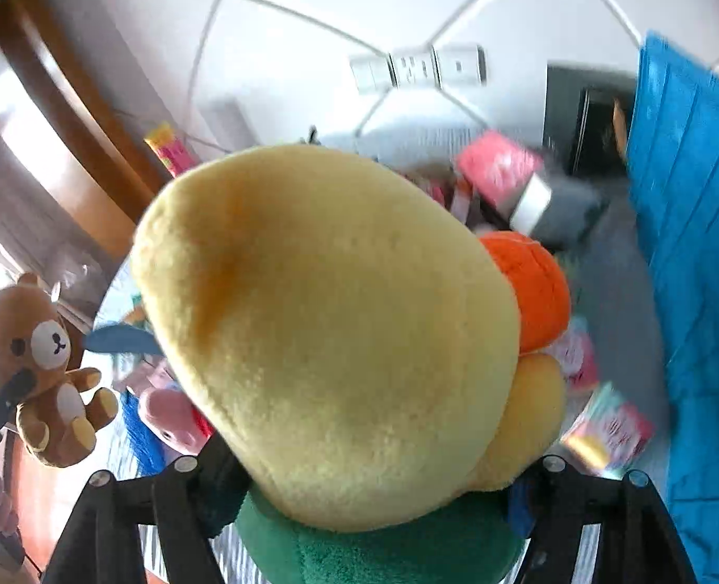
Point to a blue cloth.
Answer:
(713, 286)

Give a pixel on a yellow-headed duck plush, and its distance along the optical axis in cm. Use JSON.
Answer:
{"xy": [325, 338], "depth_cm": 5.8}

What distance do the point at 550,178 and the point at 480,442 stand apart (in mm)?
372

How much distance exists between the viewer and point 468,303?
61 mm

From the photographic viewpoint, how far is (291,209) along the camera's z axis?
0.197 feet

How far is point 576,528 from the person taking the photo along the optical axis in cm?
4.2

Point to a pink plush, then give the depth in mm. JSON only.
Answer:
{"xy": [174, 422], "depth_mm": 313}

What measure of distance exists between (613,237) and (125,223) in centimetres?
120.7

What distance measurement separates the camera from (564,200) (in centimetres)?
30.0

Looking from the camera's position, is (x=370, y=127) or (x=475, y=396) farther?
(x=370, y=127)

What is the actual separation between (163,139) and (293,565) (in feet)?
2.724

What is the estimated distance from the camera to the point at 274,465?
2.36 inches

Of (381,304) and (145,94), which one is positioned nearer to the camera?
(381,304)

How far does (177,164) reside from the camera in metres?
0.658

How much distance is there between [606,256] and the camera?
35.3 centimetres

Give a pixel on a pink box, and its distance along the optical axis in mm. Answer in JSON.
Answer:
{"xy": [498, 171], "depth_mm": 369}

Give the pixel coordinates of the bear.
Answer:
(37, 365)

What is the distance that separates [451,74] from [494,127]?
157mm

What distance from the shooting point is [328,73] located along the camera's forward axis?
545 millimetres

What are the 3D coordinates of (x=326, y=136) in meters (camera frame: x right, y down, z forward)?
(-0.075, -0.353, 0.669)

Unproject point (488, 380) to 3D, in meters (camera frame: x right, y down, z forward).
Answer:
(0.027, 0.018, 0.062)
